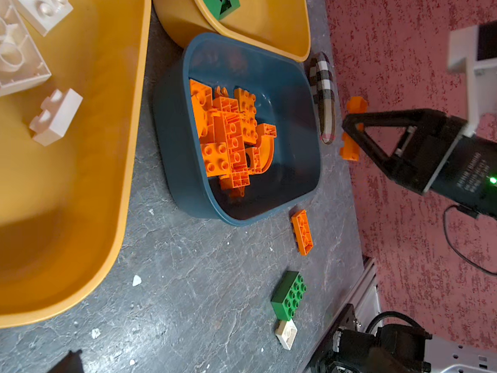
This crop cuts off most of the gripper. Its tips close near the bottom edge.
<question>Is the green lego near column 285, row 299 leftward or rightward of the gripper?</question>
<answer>Right.</answer>
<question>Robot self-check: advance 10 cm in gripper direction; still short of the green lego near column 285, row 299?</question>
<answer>Yes.</answer>
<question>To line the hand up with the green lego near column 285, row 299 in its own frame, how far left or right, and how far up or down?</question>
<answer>Right by 8.6 cm / down by 20.5 cm.</answer>
